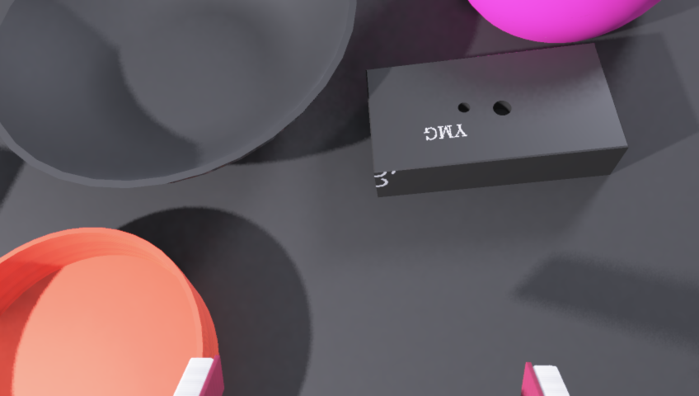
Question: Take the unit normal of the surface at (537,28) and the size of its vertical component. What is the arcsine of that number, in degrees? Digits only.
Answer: 21

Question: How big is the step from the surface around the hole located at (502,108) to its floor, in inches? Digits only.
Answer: 0.2

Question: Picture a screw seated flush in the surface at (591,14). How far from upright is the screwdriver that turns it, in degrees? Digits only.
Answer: 80

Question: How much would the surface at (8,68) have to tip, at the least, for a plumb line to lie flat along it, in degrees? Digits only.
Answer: 31

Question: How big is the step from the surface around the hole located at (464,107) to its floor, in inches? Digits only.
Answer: 0.2

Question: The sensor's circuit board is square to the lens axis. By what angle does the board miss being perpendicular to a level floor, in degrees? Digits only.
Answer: 63

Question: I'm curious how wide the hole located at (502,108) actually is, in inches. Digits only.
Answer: 0.3

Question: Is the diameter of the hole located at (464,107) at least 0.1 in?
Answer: yep

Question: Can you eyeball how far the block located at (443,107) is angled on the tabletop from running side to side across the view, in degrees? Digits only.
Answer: 3

